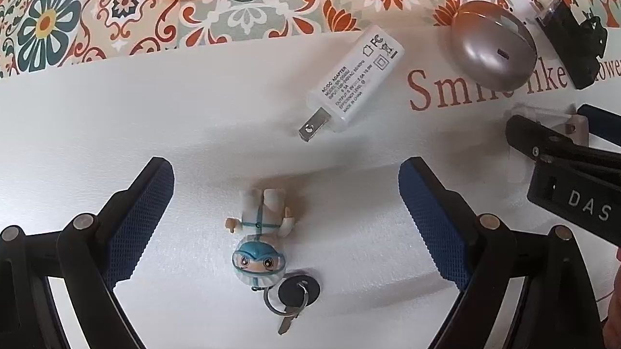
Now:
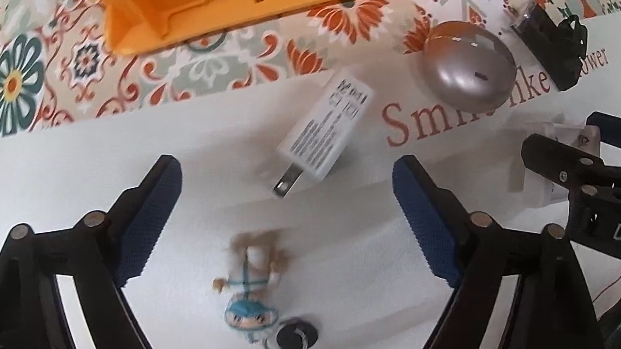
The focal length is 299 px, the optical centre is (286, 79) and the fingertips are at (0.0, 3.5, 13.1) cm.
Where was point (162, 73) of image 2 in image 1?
[201, 17]
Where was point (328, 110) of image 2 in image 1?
[360, 59]
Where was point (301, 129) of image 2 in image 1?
[332, 75]
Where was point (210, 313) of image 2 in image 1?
[217, 260]
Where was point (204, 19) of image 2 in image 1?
out of view
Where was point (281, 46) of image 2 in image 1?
[318, 3]
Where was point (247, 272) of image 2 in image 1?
[261, 214]
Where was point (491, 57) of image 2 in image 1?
[514, 39]
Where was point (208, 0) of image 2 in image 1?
out of view
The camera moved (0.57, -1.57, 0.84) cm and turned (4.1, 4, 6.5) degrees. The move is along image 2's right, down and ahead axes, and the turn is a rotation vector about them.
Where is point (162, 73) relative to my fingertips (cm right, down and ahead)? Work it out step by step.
In image 1: (201, 17)
Lens distortion: too large to triangulate
Estimated depth ≈ 17.1 cm
Right of the camera ≈ -7.6 cm
Down from the camera ≈ -0.4 cm
From the fingertips = (right, down, depth) - fingertips = (-7.6, -0.4, 17.1) - (0.0, 3.5, 13.1) = (-7.6, -3.9, 4.0) cm
If I closed now, would that point be between the fingertips? no
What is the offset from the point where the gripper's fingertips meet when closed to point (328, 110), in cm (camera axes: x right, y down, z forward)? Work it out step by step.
In image 1: (360, 59)
Lens distortion: small
Corrected for the turn = (360, 59) rotated by (-4.1, -4, -6.5) degrees = (337, 74)
Shift in y = 74 - 110 = -36 px
Pixels from centre = 74 - 79 = -5 px
Depth = (focal length · move down - pixels from centre · move ahead) / shift = (299 · (-1.57) - (-5) · 0.84) / (-36) = (-469.43 - (-4.2)) / (-36) = -465.23 / (-36) = 12.9 cm
Right of the camera = (x - centre x) · depth / focal length = (328 - 286) · 12.9 / 299 = 1.8 cm
Down from the camera = (y - centre y) · depth / focal length = (110 - 79) · 12.9 / 299 = 1.3 cm
From the fingertips = (right, down, depth) - fingertips = (1.8, 1.3, 12.9) - (0.0, 3.5, 13.1) = (1.8, -2.2, -0.2) cm
If I closed now, would that point be between the fingertips? no
